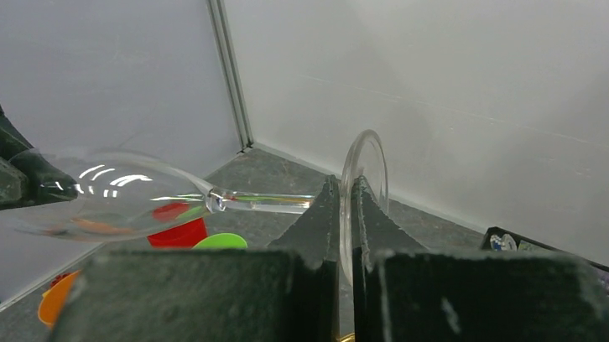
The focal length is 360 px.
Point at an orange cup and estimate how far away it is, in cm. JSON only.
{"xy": [53, 295], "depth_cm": 45.1}
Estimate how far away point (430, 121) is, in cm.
71.2
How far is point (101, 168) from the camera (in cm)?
19.2
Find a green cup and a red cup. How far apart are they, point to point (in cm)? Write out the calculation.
Green cup: at (223, 237), depth ~ 52.6 cm
Red cup: at (184, 236), depth ~ 53.9 cm
Offset in the image plane ~ 6.4 cm
Depth offset = 53.9 - 52.6 = 1.3 cm
Straight-line distance = sqrt(offset in the image plane**2 + depth offset**2) = sqrt(6.4**2 + 1.3**2) = 6.5 cm
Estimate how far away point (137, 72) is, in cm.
78.3
